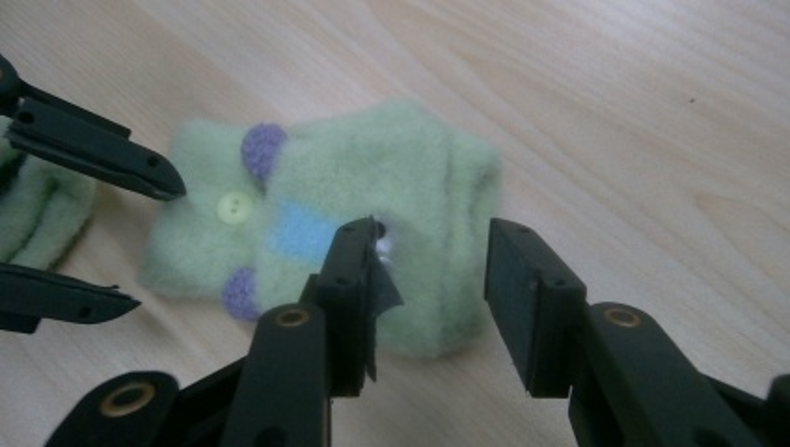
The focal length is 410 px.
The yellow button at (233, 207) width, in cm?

1.1 cm

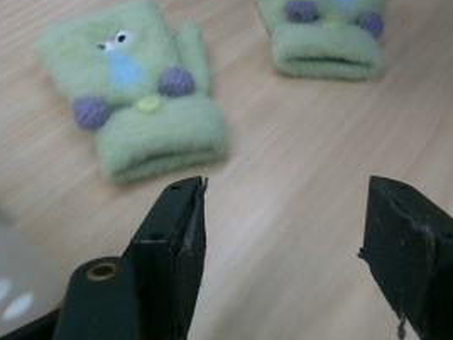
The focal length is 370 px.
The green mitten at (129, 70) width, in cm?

7.4 cm

